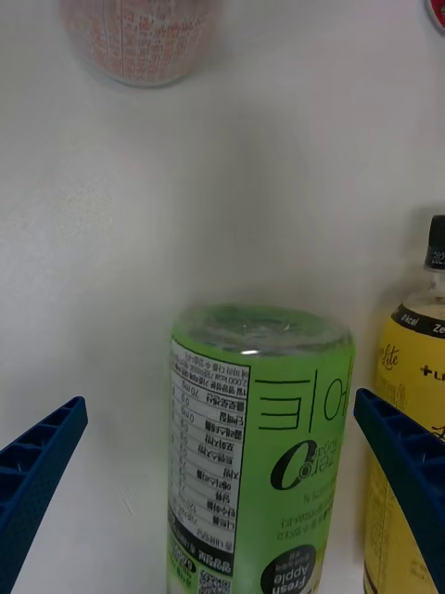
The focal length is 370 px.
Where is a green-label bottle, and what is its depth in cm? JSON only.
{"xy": [255, 445], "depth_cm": 10.4}
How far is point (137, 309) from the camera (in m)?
0.150
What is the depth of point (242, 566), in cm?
11.4
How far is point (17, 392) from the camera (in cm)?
14.6
